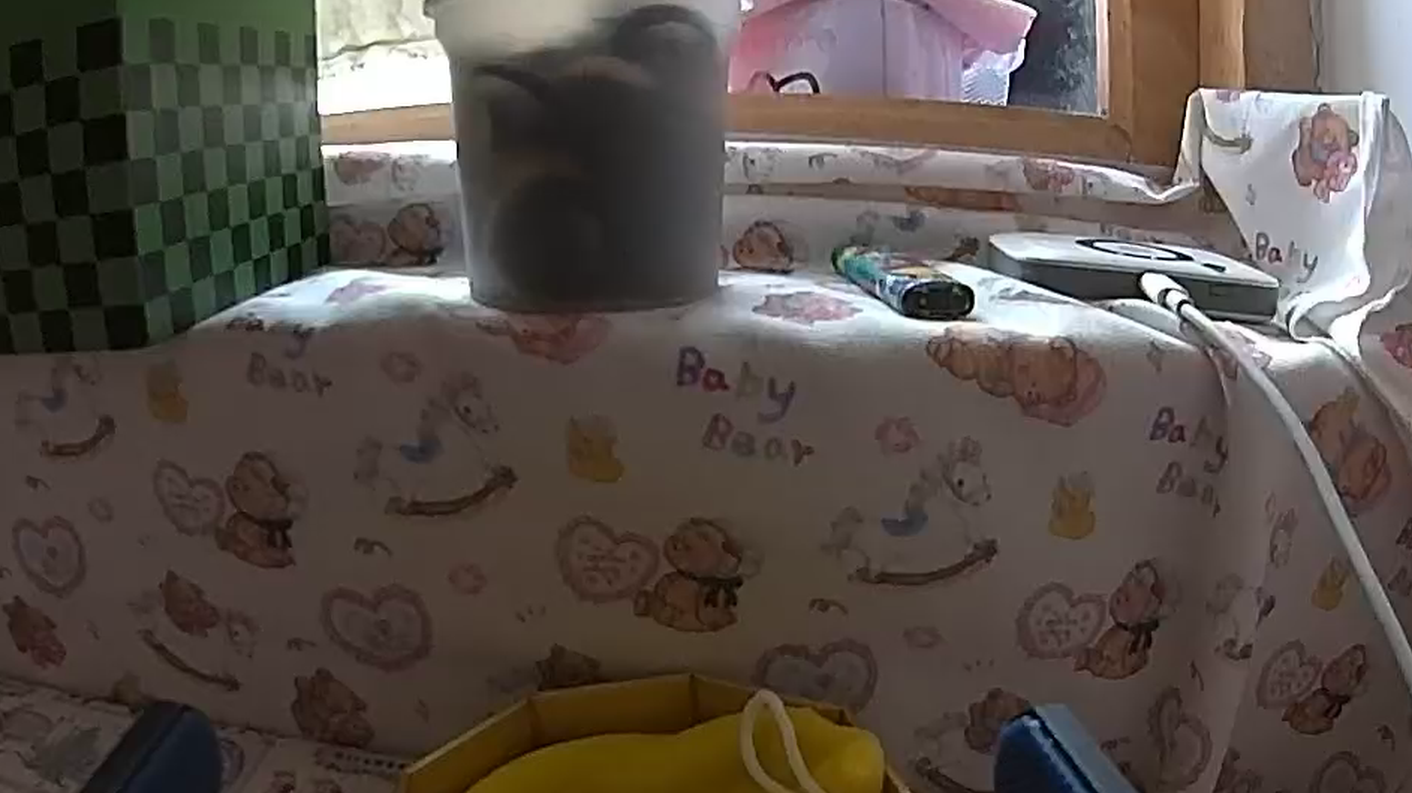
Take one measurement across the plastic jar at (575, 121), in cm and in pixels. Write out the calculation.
Actual size ≈ 7.6 cm
Endpoints: (455, 121), (723, 121)
Size in the image = 723 - 455 = 268 px
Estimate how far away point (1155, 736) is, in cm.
24.5
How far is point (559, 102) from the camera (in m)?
0.235
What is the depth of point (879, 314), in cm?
23.8
